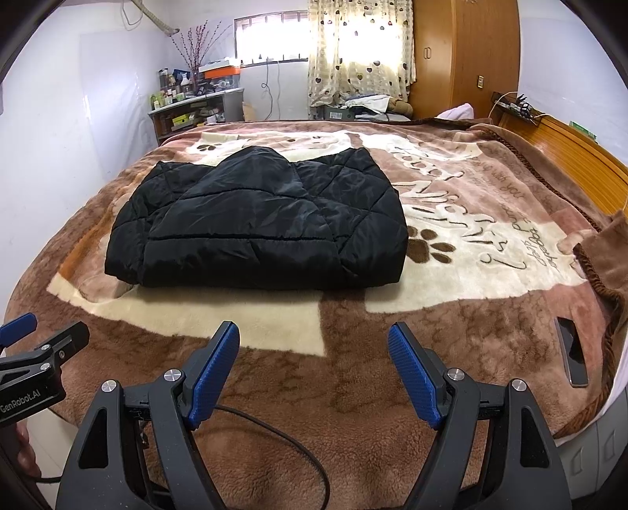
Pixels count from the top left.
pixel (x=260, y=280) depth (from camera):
322 millimeters
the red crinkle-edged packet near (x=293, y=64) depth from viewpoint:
No red crinkle-edged packet in view
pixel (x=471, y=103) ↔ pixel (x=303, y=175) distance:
1407 millimeters
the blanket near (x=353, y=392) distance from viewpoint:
239 millimeters
